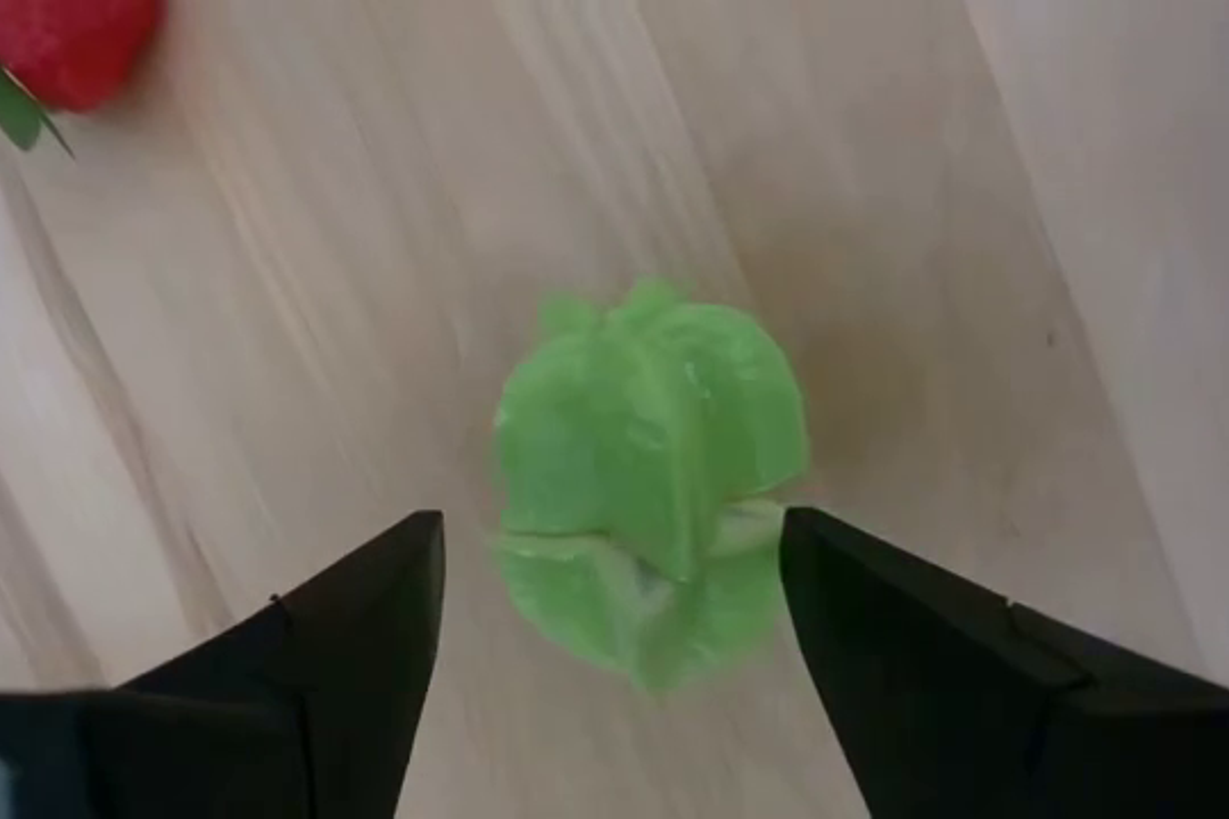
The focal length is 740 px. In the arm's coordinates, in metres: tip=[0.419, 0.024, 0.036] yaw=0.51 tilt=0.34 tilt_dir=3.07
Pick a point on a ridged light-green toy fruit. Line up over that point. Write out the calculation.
Ridged light-green toy fruit: pixel (652, 412)
Spot straight below the gripper: (611, 539)
Offset right in the picture ~ 0.006 m
Offset up in the picture ~ 0.019 m
Picture right, in the arm's axes = (cos(yaw), sin(yaw)) = (cos(0.51), sin(0.51)) = (0.873, 0.488)
Picture up, in the arm's axes = (-sin(yaw), cos(yaw)) = (-0.488, 0.873)
Move = offset right * picture right + offset up * picture up = 0.006 * (0.873, 0.488) + 0.019 * (-0.488, 0.873) = (-0.004, 0.020) m
New position = tip + move = (0.419, 0.024) + (-0.004, 0.020) = (0.415, 0.044) m
Distance to move = sqrt((-0.004)**2 + 0.020**2) = 0.02040 m
Already lined up (within 0.02 m)? 0.02040 >= 0.02, so no
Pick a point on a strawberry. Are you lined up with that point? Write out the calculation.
Strawberry: pixel (53, 60)
Spot straight below the gripper: (611, 539)
Offset right in the picture ~ -0.110 m
Offset up in the picture ~ 0.078 m
Picture right, in the arm's axes = (cos(yaw), sin(yaw)) = (cos(0.51), sin(0.51)) = (0.873, 0.488)
Picture up, in the arm's axes = (-sin(yaw), cos(yaw)) = (-0.488, 0.873)
Move = offset right * picture right + offset up * picture up = -0.110 * (0.873, 0.488) + 0.078 * (-0.488, 0.873) = (-0.134, 0.014) m
New position = tip + move = (0.419, 0.024) + (-0.134, 0.014) = (0.285, 0.038) m
Distance to move = sqrt((-0.134)**2 + 0.014**2) = 0.135 m
Lined up (within 0.02 m)? 0.135 >= 0.02, so no
